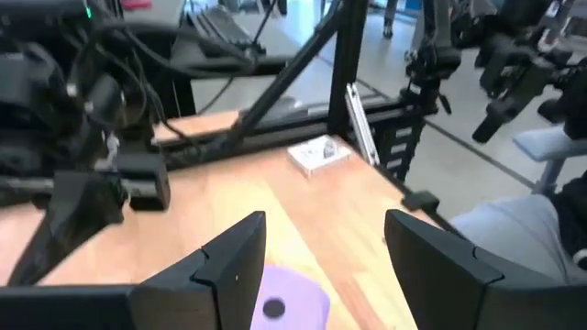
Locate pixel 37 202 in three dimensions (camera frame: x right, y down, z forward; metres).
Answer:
(-0.197, 0.026, 0.224)

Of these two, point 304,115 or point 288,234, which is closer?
point 288,234

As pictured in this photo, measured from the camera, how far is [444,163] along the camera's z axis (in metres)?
1.977

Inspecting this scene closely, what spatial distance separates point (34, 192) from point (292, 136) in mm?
390

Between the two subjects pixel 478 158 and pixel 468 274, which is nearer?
pixel 468 274

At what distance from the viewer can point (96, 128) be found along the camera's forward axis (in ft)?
0.757

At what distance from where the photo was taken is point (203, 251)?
0.073 metres

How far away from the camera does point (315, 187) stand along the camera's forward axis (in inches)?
18.23

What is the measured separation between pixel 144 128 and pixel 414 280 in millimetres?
463

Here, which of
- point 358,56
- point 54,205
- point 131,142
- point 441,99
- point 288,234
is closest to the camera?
point 54,205

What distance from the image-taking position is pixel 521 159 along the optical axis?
6.685 ft

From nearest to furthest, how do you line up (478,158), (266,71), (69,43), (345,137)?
1. (69,43)
2. (345,137)
3. (266,71)
4. (478,158)

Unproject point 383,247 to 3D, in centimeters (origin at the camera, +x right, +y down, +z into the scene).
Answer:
(11.1, 10.1, 37.5)

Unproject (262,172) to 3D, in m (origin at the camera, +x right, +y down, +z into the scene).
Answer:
(-0.054, 0.008, 0.486)

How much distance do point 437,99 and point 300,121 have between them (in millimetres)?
335

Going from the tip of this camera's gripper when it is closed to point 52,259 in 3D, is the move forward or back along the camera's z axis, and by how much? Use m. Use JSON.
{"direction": "forward", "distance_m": 0.077}

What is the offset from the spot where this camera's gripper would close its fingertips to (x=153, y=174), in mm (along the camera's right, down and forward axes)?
(-117, -14, 113)

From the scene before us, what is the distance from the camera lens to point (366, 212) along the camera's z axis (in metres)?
0.426

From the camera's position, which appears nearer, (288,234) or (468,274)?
(468,274)

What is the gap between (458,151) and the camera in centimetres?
210.3

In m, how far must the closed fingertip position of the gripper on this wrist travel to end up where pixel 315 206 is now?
0.322

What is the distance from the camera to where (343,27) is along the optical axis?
18.61 inches

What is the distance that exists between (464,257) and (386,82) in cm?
318.5

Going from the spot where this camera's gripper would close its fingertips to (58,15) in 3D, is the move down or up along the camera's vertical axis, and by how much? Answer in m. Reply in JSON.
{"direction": "up", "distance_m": 0.130}

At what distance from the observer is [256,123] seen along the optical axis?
494 mm

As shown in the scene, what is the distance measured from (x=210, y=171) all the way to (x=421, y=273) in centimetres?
43.6

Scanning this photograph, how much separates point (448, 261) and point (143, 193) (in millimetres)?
225
